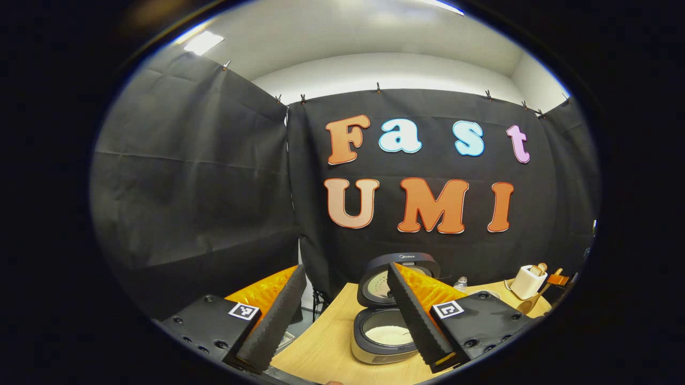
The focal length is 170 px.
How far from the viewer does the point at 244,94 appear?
2.066 feet

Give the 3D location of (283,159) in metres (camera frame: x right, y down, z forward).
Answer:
(-0.357, -0.231, 0.940)

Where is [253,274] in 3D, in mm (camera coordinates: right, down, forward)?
(-413, 413, 620)

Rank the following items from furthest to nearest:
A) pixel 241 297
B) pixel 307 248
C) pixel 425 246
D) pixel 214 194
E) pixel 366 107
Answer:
1. pixel 307 248
2. pixel 366 107
3. pixel 425 246
4. pixel 214 194
5. pixel 241 297

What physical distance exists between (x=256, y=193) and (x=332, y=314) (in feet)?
2.30

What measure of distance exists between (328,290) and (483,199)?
112.6 cm

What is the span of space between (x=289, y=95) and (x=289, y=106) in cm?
14.3

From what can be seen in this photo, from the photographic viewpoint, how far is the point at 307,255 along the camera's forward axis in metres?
0.97

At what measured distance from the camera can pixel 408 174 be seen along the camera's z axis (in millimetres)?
771

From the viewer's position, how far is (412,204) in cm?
75.8

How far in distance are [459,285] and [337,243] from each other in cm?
67.3

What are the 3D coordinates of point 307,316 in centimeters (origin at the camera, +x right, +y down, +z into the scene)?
(-29.5, 113.4, 103.5)

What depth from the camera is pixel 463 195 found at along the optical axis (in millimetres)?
678

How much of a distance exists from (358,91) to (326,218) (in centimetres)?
90.6

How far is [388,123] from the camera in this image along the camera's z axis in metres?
0.81

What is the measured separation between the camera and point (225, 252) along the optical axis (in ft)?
1.67

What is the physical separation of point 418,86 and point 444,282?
4.277 ft

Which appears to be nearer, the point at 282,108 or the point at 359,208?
the point at 359,208

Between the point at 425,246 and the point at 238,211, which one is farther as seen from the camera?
the point at 425,246

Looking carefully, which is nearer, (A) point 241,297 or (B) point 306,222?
(A) point 241,297

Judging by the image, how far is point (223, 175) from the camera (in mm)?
560

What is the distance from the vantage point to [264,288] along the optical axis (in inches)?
3.83

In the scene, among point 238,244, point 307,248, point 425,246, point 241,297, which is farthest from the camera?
point 307,248
